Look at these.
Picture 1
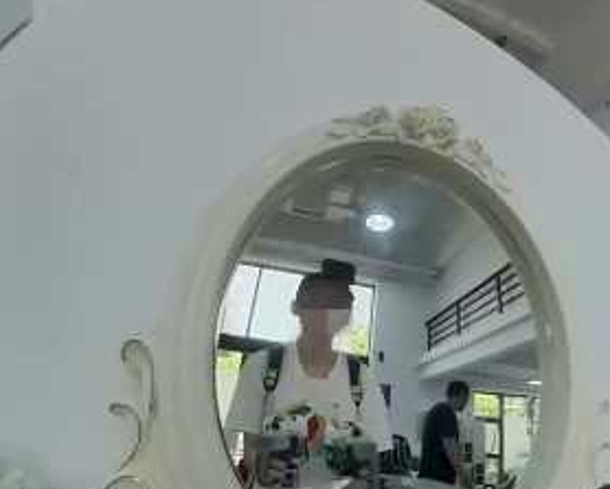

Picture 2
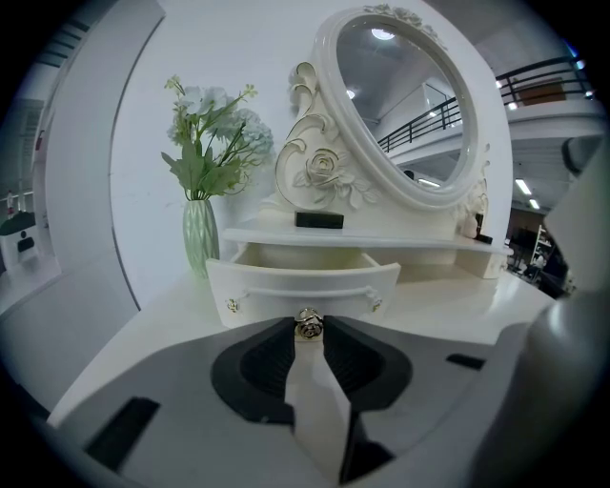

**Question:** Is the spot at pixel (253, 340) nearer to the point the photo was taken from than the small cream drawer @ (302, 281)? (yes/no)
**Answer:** Yes

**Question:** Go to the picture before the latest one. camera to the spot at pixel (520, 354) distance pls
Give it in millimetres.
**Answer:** 384 mm

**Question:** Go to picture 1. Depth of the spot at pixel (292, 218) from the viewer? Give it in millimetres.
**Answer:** 438 mm

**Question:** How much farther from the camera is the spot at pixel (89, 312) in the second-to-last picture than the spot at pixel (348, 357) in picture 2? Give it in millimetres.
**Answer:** 262 mm

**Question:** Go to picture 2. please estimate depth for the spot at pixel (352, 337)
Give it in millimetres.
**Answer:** 68 mm

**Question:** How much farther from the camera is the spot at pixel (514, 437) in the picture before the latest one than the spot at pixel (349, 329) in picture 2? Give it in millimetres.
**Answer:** 239 mm

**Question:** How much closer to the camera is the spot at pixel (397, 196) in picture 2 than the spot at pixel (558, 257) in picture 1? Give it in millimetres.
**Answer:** 177 mm

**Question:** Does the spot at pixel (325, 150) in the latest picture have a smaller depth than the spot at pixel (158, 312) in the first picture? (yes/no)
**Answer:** Yes

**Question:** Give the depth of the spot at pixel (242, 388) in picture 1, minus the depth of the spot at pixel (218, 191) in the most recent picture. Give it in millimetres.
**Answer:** 133 mm

